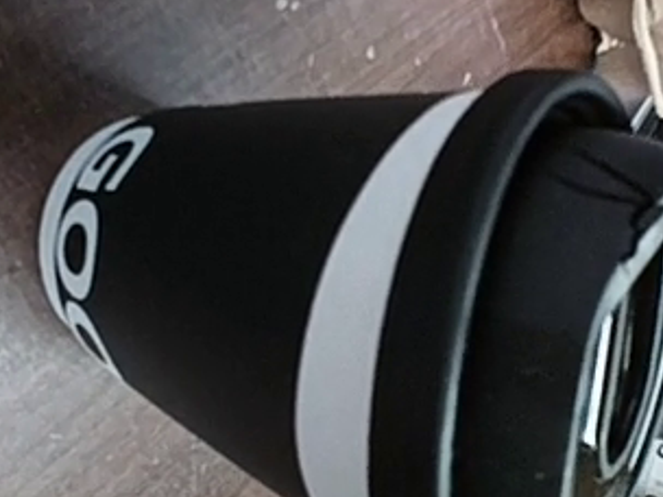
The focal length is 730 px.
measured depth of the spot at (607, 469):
10.2 cm
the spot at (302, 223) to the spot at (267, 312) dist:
1.3 cm
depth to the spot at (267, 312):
9.7 cm
